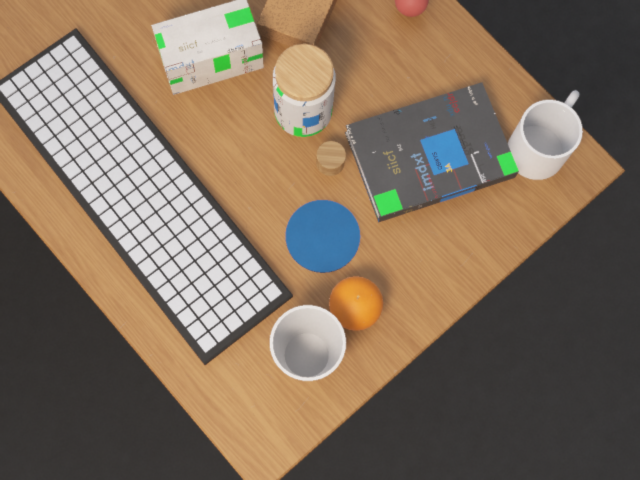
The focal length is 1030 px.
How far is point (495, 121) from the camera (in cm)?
125.5
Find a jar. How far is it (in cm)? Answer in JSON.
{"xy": [303, 90], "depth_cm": 115.1}
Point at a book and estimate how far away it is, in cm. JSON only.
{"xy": [430, 151], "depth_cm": 124.2}
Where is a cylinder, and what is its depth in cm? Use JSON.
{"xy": [330, 158], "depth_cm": 123.3}
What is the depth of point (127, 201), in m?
1.23
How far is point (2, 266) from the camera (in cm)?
183.2
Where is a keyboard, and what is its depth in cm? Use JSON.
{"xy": [142, 196], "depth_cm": 122.9}
